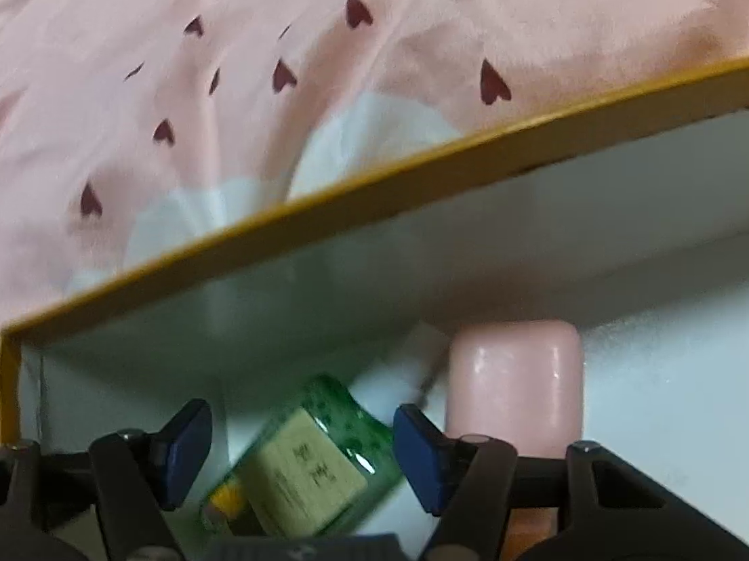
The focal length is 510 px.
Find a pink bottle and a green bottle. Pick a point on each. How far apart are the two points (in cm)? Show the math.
Pink bottle: at (514, 375), depth ≈ 13.4 cm
Green bottle: at (318, 467), depth ≈ 16.6 cm
Gap in the image plane ≈ 6.6 cm
Depth gap = 16.6 - 13.4 = 3.2 cm
Straight-line distance = √(gap in the image plane² + depth gap²) = √(6.6² + 3.2²) = 7.3 cm
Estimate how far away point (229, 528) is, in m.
0.174
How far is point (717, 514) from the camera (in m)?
0.120
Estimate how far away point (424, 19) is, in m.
0.152
